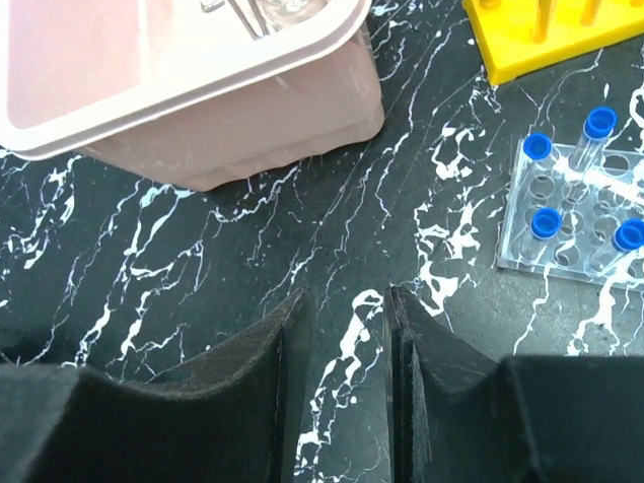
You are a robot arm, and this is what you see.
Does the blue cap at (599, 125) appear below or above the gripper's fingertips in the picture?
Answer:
Above
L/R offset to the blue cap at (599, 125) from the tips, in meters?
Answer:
0.119 m to the right
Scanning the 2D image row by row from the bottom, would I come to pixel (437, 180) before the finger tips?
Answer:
No
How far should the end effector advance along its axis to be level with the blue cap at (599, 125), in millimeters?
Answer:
About 93 mm
